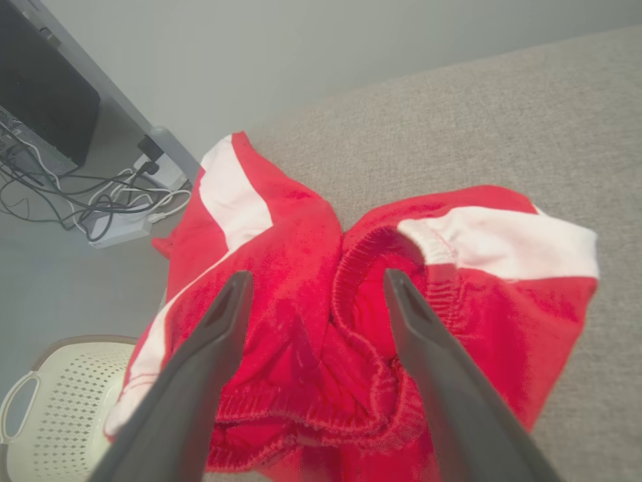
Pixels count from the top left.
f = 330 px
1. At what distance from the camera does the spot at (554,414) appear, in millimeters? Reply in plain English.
The z-distance from the camera to the spot at (554,414) is 129 mm.
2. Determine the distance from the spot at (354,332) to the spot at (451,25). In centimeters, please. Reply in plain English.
The spot at (451,25) lies at a distance from the spot at (354,332) of about 49.3 cm.
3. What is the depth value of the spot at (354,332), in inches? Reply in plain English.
In this image, the depth of the spot at (354,332) is roughly 5.5 in.
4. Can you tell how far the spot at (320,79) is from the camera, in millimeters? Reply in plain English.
In this image, the depth of the spot at (320,79) is roughly 542 mm.
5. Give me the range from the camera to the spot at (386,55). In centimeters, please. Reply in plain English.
The spot at (386,55) has a depth from the camera of 49.8 cm.
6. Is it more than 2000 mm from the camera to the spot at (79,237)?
No.
